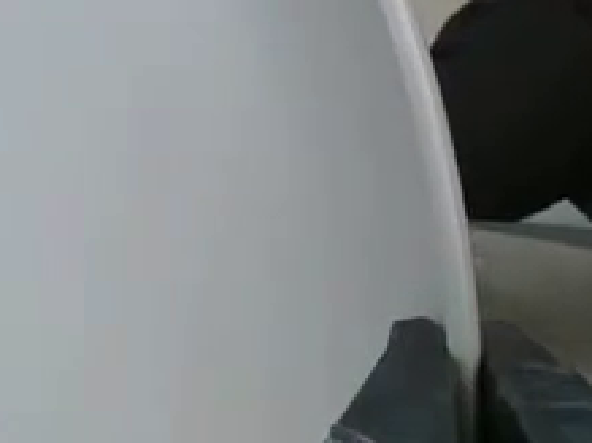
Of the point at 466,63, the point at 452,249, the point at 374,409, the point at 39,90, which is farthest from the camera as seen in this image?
the point at 466,63

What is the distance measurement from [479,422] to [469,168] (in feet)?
2.708

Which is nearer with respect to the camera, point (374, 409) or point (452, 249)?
point (374, 409)

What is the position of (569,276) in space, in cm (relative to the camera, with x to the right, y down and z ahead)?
(46.6, 9.4, 145.1)

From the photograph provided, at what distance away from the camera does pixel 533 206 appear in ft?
3.042

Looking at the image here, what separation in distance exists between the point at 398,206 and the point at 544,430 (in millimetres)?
44

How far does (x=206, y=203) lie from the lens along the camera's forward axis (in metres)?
0.135

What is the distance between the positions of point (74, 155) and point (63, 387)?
4.2 centimetres

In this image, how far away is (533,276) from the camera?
4.776 feet

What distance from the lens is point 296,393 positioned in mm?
129

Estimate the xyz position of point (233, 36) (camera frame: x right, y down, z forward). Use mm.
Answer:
(-8, -26, 124)

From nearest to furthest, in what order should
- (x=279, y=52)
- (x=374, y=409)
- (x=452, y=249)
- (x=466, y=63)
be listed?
(x=374, y=409)
(x=452, y=249)
(x=279, y=52)
(x=466, y=63)

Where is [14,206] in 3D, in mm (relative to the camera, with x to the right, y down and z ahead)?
(-49, -3, 161)

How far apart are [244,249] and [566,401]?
2.51 inches

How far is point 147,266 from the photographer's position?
0.145m

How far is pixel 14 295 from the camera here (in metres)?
0.165

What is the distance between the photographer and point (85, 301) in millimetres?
156

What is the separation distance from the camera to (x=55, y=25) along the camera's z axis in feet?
0.475

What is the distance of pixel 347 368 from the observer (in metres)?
0.121

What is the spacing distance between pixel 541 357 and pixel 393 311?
0.028 m

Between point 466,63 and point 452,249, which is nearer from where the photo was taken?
point 452,249

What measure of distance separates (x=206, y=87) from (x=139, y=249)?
0.032 meters

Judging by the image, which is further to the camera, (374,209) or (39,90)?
(39,90)
